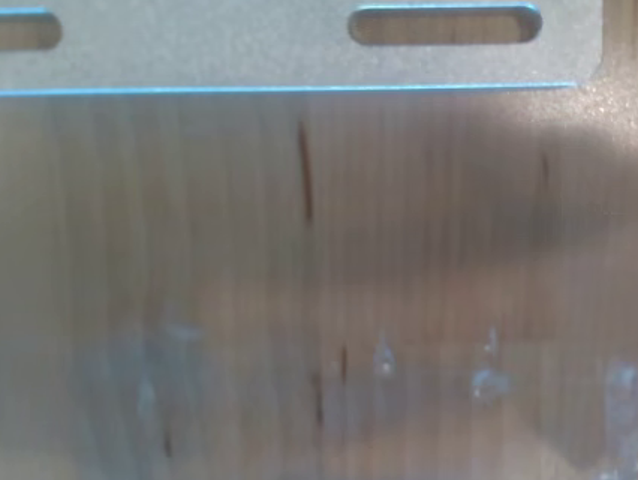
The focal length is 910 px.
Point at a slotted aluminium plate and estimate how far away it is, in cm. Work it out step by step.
Position in the image: (137, 33)
Endpoints: (62, 36), (601, 36)
Size in the image = 601 - 62 = 539 px
Actual size ≈ 8.8 cm
Distance = focal length × actual size / size in the image = 910 × 8.8 / 539 = 14.9 cm
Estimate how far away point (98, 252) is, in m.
0.16
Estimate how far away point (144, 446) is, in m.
0.17
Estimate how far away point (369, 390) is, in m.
0.17
